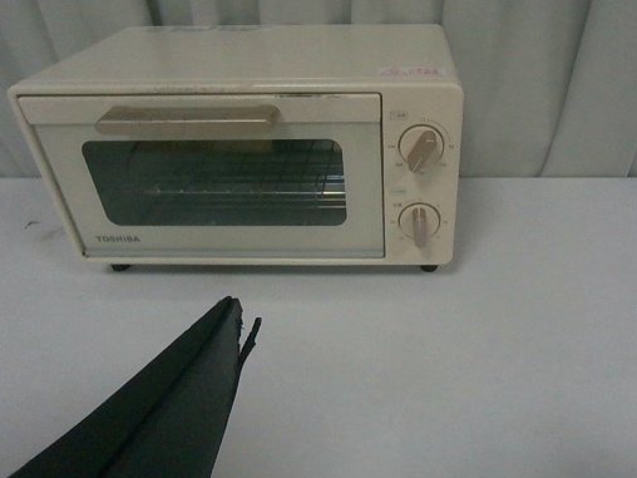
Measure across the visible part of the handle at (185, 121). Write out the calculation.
Real size ≈ 13.7 cm
Opposite edges: (95, 123), (275, 121)
Apparent size = √((275 − 95)² + (123 − 121)²) = 180 px
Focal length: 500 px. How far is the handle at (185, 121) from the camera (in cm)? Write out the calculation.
Distance from the camera = focal length × real size ÷ apparent size = 500 × 13.7 ÷ 180 = 38.1 cm
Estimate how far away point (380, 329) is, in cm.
43.5
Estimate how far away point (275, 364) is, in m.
0.40
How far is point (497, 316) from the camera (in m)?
0.45
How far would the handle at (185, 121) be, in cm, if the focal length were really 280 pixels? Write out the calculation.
Distance from the camera = focal length × real size ÷ apparent size = 280 × 13.7 ÷ 180 = 21.3 cm
